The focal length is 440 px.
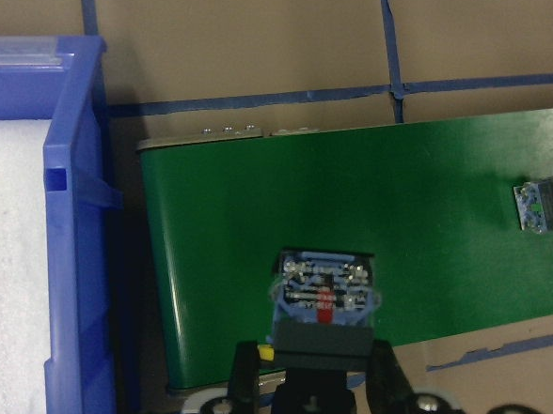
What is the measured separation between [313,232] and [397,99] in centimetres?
16.5

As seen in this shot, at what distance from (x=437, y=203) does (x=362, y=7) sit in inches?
7.49

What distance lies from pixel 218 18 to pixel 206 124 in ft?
0.290

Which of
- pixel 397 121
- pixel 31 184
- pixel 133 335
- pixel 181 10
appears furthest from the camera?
pixel 397 121

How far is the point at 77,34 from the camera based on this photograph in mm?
337

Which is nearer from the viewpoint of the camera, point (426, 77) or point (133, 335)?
point (133, 335)

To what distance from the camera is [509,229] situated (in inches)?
12.44

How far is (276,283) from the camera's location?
0.139 meters

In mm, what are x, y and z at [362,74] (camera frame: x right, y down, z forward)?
(74, -114, 376)

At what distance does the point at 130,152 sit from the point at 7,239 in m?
0.104

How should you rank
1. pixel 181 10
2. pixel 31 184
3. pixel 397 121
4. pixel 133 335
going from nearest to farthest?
1. pixel 31 184
2. pixel 133 335
3. pixel 181 10
4. pixel 397 121

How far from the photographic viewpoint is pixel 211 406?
4.40 inches

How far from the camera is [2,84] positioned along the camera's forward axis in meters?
0.273

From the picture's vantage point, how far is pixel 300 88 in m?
0.366

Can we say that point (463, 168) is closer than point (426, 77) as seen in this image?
Yes

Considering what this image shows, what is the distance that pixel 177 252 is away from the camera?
27.0cm

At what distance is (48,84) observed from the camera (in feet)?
0.912

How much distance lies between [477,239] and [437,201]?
4.1cm

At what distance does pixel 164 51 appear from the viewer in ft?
1.141

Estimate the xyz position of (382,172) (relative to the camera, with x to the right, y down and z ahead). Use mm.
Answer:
(73, -24, 300)

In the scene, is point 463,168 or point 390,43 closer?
point 463,168

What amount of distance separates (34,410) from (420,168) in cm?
30.7

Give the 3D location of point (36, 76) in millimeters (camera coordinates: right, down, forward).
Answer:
(-149, -81, 271)
